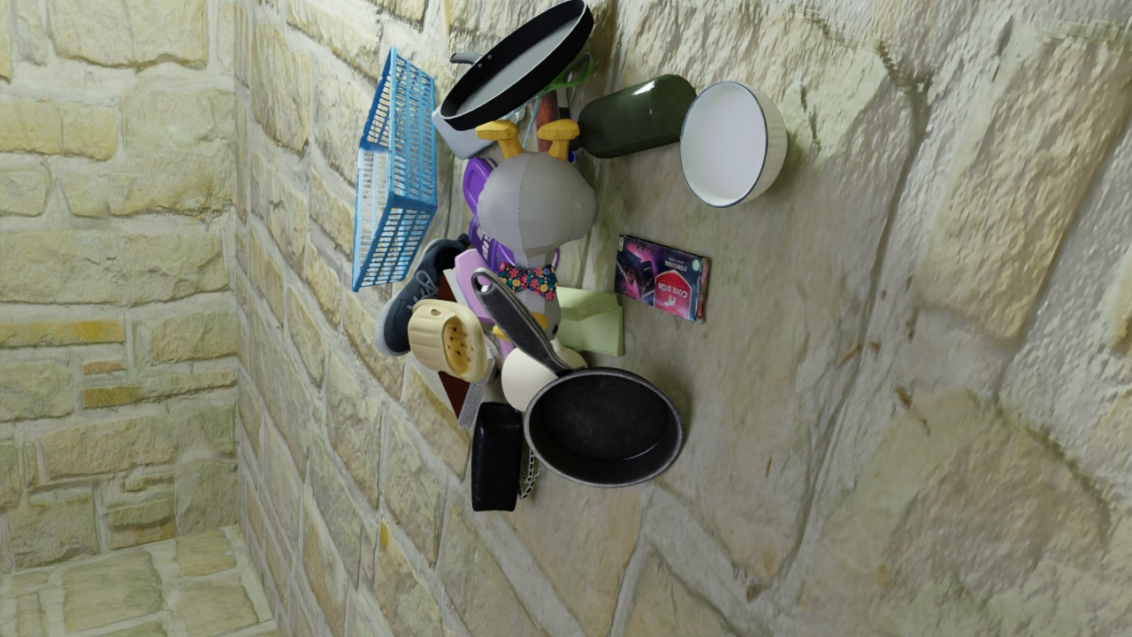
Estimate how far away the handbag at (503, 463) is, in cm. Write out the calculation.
Edges: (505, 403), (505, 511)
Actual span across the line of sight ≈ 16.9 cm
Apparent span = 511 − 403 = 108 px
Focal length ≈ 810 px
Depth = focal length × actual span ÷ apparent span = 810 × 16.9 ÷ 108 = 126.7 cm
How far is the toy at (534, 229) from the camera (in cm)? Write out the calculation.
Edges: (548, 123), (550, 339)
Actual span across the line of sight ≈ 25.9 cm
Apparent span = √((550 − 548)² + (339 − 123)²) = 216 px
Depth = focal length × actual span ÷ apparent span = 810 × 25.9 ÷ 216 = 97.1 cm
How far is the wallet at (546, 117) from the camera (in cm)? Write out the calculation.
Edges: (557, 91), (566, 158)
Actual span across the line of sight ≈ 9.2 cm
Apparent span = √((566 − 557)² + (158 − 91)²) = 68 px
Depth = focal length × actual span ÷ apparent span = 810 × 9.2 ÷ 68 = 109.6 cm
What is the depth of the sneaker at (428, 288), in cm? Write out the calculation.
Edges: (450, 239), (383, 354)
Actual span across the line of sight ≈ 22.1 cm
Apparent span = √((450 − 383)² + (354 − 239)²) = 133 px
Depth = focal length × actual span ÷ apparent span = 810 × 22.1 ÷ 133 = 134.6 cm
